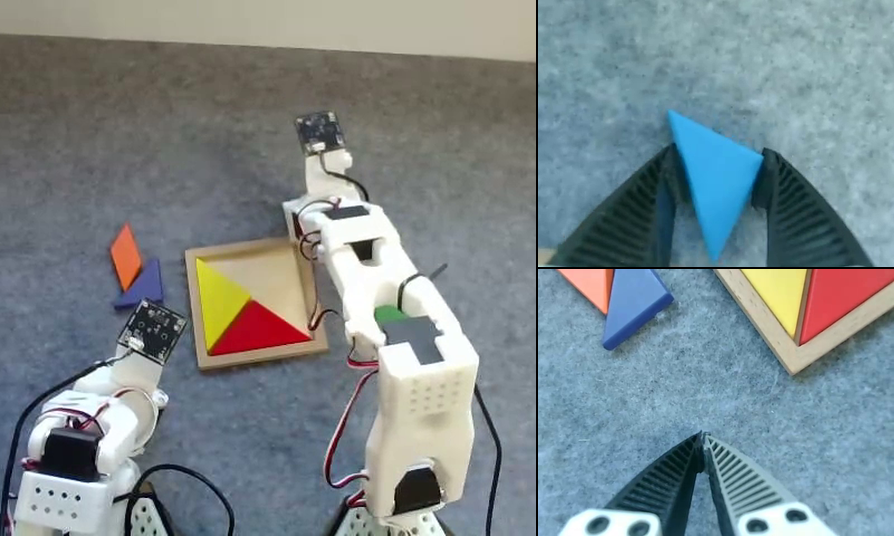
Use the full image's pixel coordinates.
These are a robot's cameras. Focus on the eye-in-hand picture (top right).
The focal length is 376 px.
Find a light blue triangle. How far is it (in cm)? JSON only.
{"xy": [714, 178], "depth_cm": 10.9}
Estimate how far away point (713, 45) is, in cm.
12.9
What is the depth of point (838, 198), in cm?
12.2
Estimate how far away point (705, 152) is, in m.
0.110
